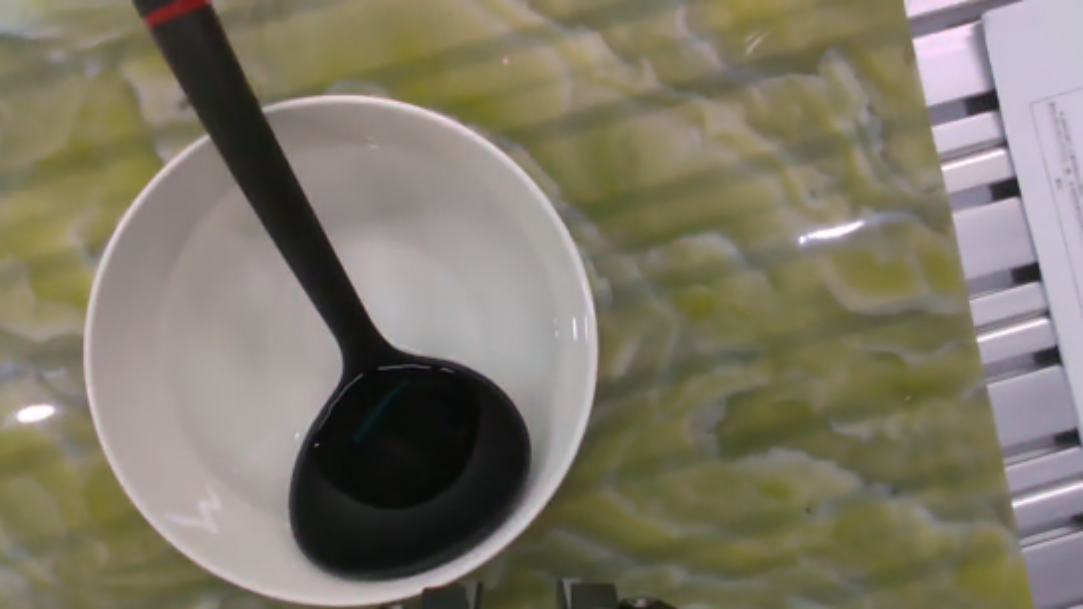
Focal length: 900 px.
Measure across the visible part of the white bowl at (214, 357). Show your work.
Actual size ≈ 18.1 cm
Edge pixels: (86, 350), (596, 350)
Size in pixels = 596 - 86 = 510 px
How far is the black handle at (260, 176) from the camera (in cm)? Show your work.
Actual size ≈ 1.8 cm
Edge pixels: (242, 187), (287, 162)
Size in pixels = √((287 - 242)² + (187 - 162)²) = 51 px
Depth = focal length · actual size / size in pixels = 900 · 1.8 / 51 = 31.8 cm
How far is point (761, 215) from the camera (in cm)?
40.5
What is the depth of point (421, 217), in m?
0.377
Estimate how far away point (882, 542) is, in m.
0.419
